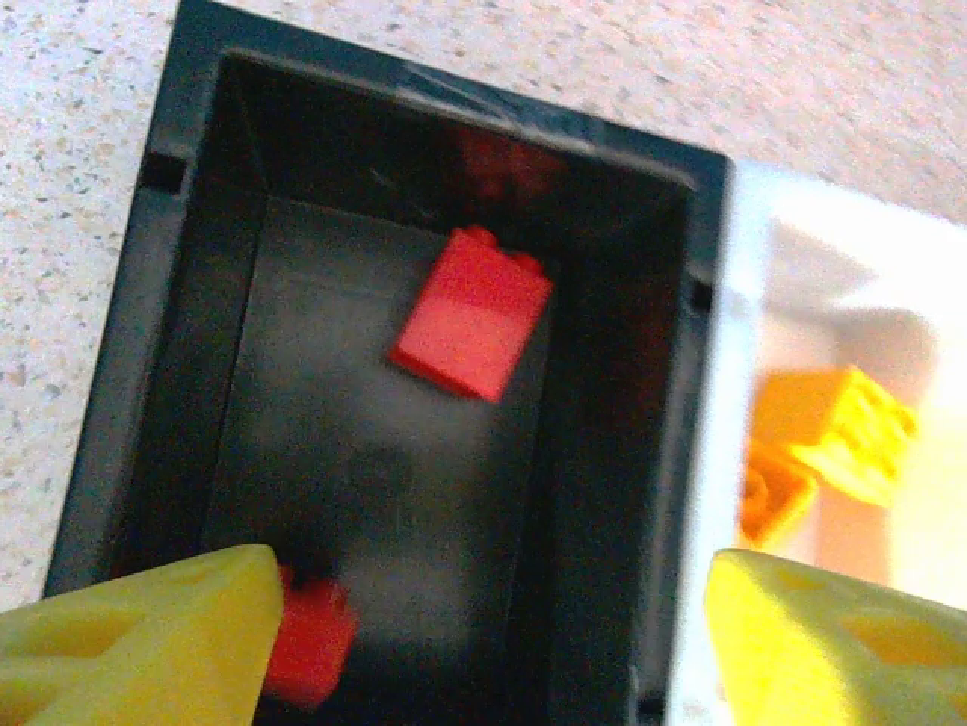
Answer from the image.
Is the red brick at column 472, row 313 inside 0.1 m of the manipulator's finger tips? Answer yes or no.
yes
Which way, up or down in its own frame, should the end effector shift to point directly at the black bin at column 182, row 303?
up
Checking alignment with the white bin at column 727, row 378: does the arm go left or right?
right
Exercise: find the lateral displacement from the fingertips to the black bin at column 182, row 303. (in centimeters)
left by 6.1 cm
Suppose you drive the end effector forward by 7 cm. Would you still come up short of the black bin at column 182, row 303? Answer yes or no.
no
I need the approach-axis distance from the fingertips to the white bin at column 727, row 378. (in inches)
1.9 in
